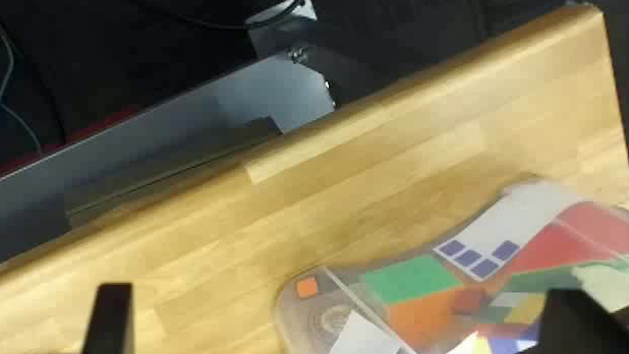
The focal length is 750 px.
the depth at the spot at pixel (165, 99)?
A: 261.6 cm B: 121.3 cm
B

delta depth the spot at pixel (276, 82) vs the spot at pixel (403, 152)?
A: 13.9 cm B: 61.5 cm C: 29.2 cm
B

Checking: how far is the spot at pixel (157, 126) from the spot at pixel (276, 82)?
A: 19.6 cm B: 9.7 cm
A

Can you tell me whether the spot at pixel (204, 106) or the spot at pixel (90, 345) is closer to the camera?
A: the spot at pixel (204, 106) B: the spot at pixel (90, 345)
B

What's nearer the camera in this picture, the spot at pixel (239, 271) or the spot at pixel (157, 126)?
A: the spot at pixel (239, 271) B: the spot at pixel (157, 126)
A

